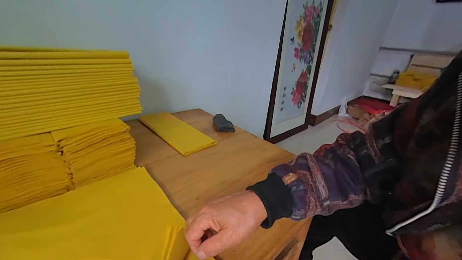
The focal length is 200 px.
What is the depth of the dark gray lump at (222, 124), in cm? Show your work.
Endpoints: (214, 115), (234, 132)
True span ≈ 9.8 cm
Span in pixels = sqrt((234 - 214)^2 + (132 - 115)^2) = 26 px
Distance from the camera = focal length * true span / span in pixels = 200 * 9.8 / 26 = 75.4 cm
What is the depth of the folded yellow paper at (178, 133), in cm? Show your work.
Endpoints: (138, 118), (216, 142)
True span ≈ 27.9 cm
Span in pixels = sqrt((216 - 138)^2 + (142 - 118)^2) = 82 px
Distance from the camera = focal length * true span / span in pixels = 200 * 27.9 / 82 = 68.0 cm
